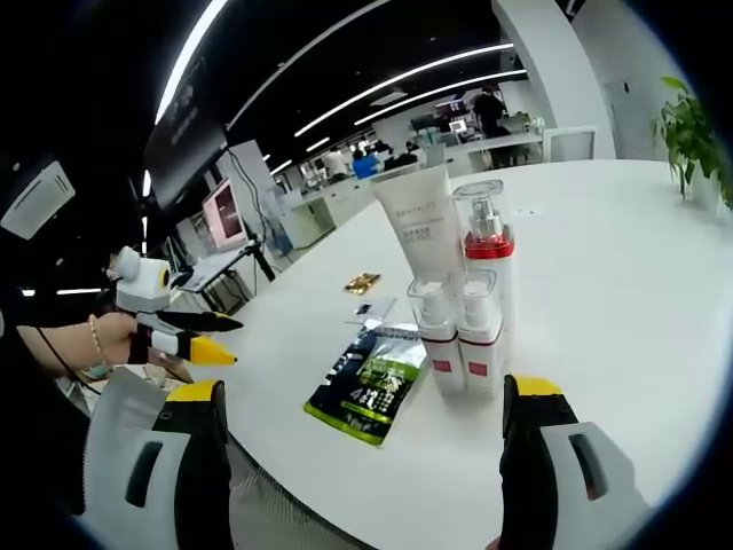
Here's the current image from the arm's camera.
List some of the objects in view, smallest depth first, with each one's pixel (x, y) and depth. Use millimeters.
white squeeze tube: [480, 315], 136 mm
white squeeze tube: [431, 301], 153 mm
white squeeze tube: [419, 210], 176 mm
green black foil pouch: [361, 397], 239 mm
gold foil packet: [360, 284], 475 mm
computer monitor: [222, 217], 776 mm
computer monitor: [456, 108], 3639 mm
computer monitor: [428, 120], 4080 mm

